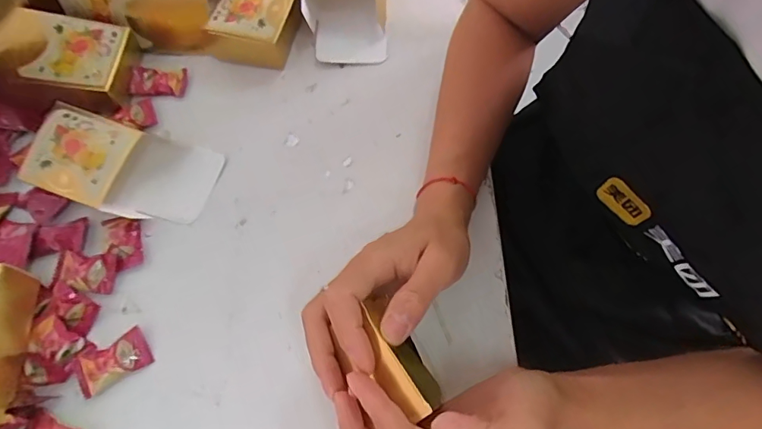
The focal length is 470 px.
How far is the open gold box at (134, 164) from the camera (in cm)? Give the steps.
Opposite edges: (31, 143), (208, 199)
Real size ≈ 15.5 cm
Apparent size = sqrt((208 - 31)^2 + (199 - 143)^2) = 186 px
Depth = focal length * real size / apparent size = 470 * 15.5 / 186 = 39.2 cm
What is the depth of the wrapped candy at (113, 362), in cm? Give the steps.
Opposite edges: (75, 377), (147, 341)
Real size ≈ 5.9 cm
Apparent size = sqrt((147 - 75)^2 + (377 - 341)^2) = 80 px
Depth = focal length * real size / apparent size = 470 * 5.9 / 80 = 34.7 cm
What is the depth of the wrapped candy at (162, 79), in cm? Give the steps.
Opposite edges: (129, 81), (188, 85)
Real size ≈ 5.7 cm
Apparent size = sqrt((188 - 129)^2 + (85 - 81)^2) = 59 px
Depth = focal length * real size / apparent size = 470 * 5.7 / 59 = 45.4 cm
